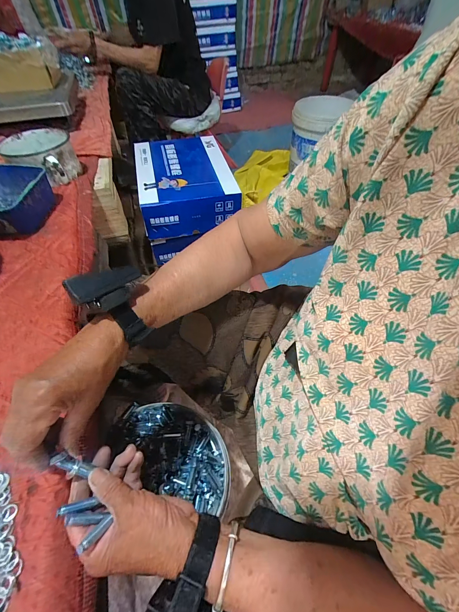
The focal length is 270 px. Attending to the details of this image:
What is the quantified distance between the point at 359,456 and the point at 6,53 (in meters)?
1.159

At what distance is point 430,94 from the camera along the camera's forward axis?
173mm

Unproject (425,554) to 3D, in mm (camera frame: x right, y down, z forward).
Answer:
(127, 161, 174)

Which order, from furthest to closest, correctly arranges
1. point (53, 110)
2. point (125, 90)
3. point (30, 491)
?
point (125, 90) → point (53, 110) → point (30, 491)

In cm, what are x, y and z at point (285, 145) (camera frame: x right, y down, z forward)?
(43.1, -122.9, 205.6)

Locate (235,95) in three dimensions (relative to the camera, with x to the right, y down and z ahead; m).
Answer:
(0.050, -1.838, 2.346)

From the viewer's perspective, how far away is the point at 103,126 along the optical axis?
822 millimetres

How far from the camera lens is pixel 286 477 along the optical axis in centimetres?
29.6

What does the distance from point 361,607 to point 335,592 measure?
0.020 m

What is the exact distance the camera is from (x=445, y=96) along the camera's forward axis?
0.169m

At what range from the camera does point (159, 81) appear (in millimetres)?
1234

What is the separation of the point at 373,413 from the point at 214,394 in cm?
32.5

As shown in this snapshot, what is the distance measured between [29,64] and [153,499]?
108.6 centimetres

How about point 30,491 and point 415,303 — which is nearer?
point 415,303

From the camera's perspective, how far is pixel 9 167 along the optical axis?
21.13 inches

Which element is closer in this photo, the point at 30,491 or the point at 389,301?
the point at 389,301

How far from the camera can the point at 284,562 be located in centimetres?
23.6

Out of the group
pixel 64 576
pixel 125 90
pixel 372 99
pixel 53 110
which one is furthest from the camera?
pixel 125 90

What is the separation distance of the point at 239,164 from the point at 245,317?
164.4cm

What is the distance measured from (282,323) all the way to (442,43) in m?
0.322

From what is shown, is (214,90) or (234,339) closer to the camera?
(234,339)

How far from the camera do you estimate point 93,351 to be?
0.854 feet

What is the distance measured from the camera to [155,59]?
1.176m
